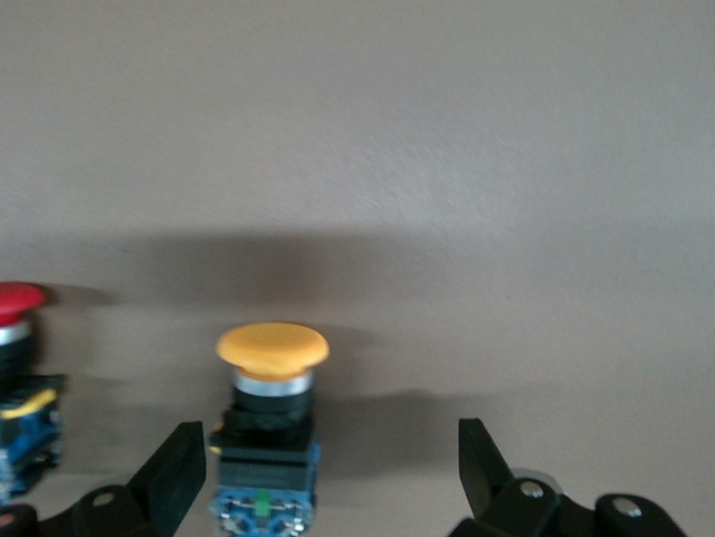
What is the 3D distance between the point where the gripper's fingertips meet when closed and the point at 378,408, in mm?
29

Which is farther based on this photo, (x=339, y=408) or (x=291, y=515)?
(x=339, y=408)

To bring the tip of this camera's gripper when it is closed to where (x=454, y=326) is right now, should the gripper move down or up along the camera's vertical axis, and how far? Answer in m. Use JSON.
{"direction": "up", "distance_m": 0.036}

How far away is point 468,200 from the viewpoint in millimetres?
177

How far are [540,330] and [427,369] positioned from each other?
5.1 cm

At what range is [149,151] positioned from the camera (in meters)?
0.168

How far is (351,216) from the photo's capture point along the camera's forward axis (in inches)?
6.90

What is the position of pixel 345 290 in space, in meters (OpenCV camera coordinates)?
(-0.006, 0.008, 0.179)

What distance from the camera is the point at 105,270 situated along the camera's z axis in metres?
0.173

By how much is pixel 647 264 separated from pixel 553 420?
78 mm

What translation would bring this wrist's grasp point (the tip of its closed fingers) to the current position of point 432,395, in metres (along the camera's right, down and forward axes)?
(0.042, -0.006, 0.022)

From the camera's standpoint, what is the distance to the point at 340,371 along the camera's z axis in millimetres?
183

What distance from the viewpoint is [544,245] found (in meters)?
0.180

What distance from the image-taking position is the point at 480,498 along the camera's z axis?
12.0 centimetres

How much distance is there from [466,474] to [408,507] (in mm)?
68

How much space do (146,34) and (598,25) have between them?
0.581 feet

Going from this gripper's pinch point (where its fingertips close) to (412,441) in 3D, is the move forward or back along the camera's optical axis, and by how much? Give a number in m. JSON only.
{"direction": "forward", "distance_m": 0.024}

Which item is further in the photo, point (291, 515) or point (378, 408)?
point (378, 408)

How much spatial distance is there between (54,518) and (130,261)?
95mm

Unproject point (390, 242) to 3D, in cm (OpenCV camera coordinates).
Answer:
(1.2, -1.1, 17.7)

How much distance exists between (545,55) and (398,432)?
0.549ft

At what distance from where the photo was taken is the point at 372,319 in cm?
18.1

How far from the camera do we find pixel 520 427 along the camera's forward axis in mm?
189

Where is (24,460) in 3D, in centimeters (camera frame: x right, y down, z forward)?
(-12.7, 7.2, 16.2)
